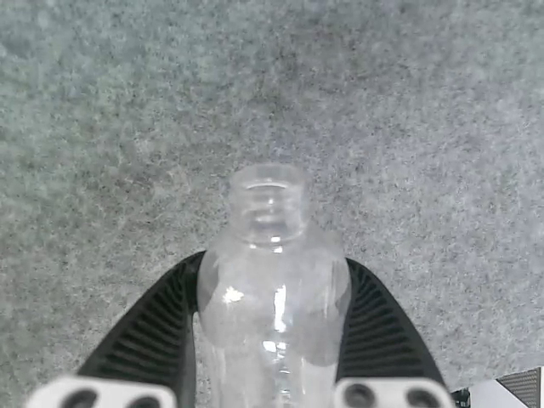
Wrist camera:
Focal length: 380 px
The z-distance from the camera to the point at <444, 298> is 0.264 m.
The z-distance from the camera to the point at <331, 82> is 0.213 m.
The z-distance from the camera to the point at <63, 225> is 0.198 m.
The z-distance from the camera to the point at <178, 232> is 0.213 m.
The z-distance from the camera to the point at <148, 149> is 0.199 m.
